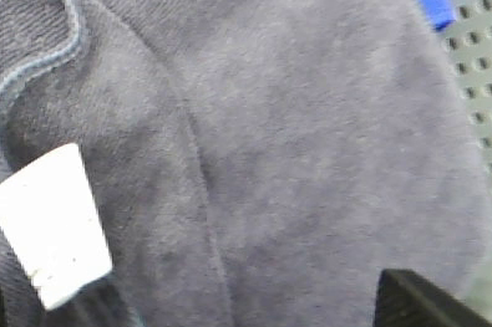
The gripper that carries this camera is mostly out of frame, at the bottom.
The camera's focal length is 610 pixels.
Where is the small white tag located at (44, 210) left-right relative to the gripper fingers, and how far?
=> 0.026 meters left
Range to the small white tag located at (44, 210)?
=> 0.116 meters
